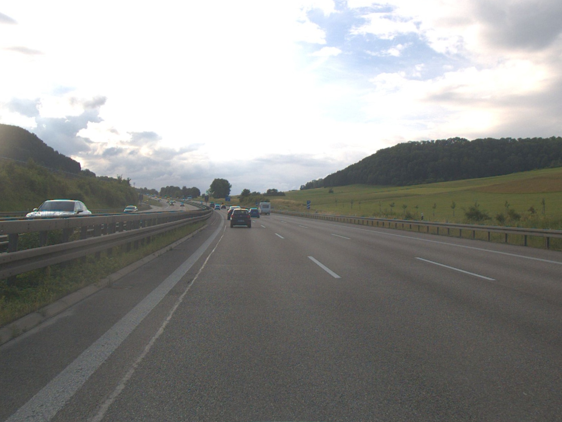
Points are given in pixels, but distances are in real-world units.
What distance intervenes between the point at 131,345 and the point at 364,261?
38.5 ft

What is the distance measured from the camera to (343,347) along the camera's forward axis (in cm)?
659

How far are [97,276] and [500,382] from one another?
27.3 ft

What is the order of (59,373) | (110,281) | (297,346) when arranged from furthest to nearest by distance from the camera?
(110,281), (297,346), (59,373)

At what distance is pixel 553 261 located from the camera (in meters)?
17.9

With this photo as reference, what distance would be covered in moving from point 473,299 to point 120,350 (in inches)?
252

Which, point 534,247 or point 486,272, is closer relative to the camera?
point 486,272

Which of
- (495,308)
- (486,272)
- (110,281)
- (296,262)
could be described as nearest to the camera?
(495,308)

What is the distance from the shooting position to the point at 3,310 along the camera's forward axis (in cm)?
737

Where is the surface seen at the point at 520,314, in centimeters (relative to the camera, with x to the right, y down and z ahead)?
(350, 145, 870)

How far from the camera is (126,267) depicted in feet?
45.0

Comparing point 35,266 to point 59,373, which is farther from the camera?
point 35,266

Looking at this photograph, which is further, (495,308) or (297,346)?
(495,308)

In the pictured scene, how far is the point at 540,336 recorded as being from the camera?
7.25 m

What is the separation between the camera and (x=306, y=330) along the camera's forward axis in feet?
24.2

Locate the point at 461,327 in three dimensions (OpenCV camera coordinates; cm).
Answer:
(235, 145, 774)

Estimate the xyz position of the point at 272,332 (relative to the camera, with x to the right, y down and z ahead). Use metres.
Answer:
(-0.11, 1.42, 7.20)

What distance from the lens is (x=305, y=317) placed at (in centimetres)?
831

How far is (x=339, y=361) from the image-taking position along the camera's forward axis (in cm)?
593

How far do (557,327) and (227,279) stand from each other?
670 centimetres

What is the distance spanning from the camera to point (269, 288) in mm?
11290

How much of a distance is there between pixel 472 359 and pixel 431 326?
1714 millimetres

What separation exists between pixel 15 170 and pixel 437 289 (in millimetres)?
75700
